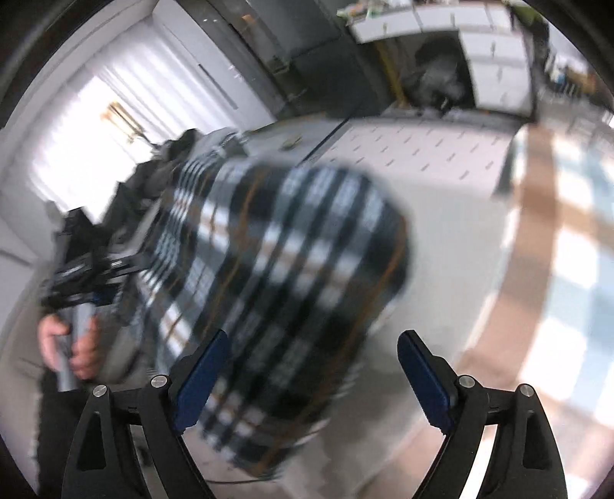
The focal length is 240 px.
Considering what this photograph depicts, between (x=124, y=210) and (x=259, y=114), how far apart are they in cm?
143.2

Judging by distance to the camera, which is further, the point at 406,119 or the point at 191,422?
the point at 406,119

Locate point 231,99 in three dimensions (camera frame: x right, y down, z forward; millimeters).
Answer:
(-759, -1542, 1739)

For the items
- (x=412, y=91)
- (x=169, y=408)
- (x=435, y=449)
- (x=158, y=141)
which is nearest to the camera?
(x=169, y=408)

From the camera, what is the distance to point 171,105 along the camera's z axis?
1559 millimetres

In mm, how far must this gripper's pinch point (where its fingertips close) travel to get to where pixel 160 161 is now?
1429

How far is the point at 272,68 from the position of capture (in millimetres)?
1261

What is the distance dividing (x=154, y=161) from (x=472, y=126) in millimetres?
1738

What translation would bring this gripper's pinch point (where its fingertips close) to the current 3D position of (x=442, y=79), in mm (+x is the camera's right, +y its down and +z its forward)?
(668, -1003, 686)

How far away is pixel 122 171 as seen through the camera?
1645mm

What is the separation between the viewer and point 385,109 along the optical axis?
117.5 cm

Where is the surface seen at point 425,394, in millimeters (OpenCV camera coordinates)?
(43, 50, 76)

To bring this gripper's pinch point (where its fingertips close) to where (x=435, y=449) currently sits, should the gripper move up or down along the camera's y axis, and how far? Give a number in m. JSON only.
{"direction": "down", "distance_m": 0.100}

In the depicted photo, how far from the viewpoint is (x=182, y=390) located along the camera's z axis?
0.208 feet

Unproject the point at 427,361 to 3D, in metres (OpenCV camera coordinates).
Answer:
(0.045, 0.038, 0.081)

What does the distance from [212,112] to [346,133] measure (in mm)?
1473

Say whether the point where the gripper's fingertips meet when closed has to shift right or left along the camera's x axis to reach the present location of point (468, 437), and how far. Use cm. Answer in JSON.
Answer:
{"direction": "right", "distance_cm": 4.0}

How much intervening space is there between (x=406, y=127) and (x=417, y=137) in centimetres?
13.4

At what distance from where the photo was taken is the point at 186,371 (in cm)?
7.4

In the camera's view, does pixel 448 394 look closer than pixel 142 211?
Yes

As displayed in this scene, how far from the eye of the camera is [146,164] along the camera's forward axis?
3.500 ft

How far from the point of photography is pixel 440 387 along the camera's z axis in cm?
6.6

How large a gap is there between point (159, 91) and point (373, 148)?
2.040 meters

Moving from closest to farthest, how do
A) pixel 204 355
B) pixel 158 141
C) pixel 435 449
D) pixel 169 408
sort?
1. pixel 169 408
2. pixel 204 355
3. pixel 435 449
4. pixel 158 141

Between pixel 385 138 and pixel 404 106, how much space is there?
37.3 cm

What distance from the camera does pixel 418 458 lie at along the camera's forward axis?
12.1 cm

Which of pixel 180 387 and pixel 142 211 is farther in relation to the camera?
pixel 142 211
